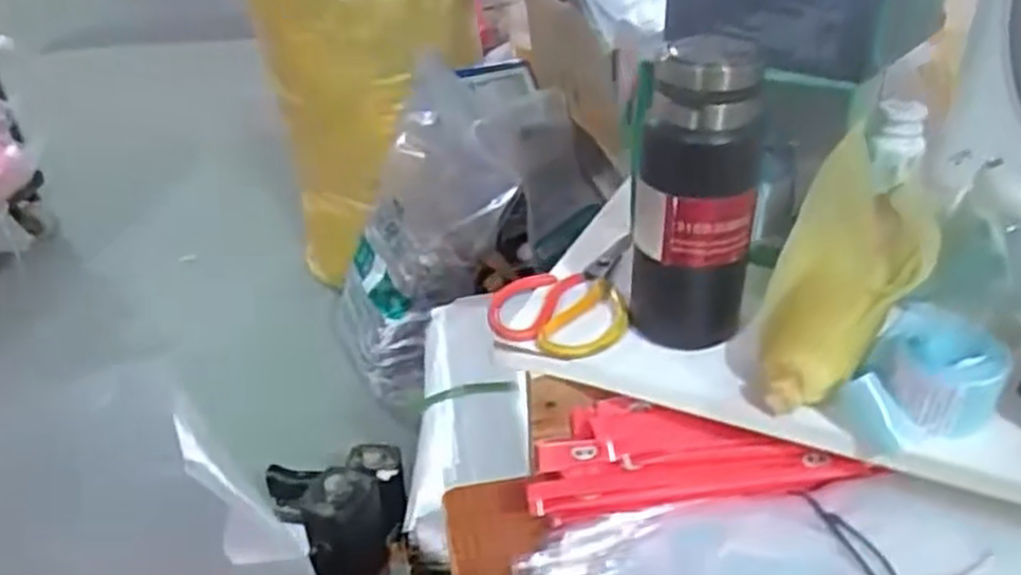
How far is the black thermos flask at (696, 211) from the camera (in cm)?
57.8
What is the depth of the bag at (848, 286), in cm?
55.1
